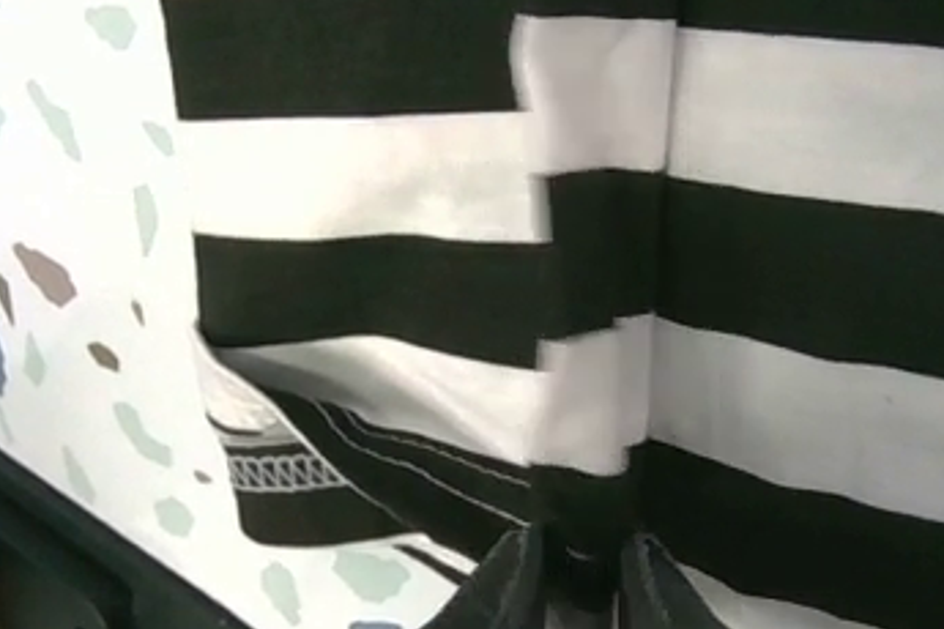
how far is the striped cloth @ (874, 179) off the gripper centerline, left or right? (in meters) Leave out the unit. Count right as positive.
+0.035
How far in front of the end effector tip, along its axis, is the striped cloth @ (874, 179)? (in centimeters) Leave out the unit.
2.0
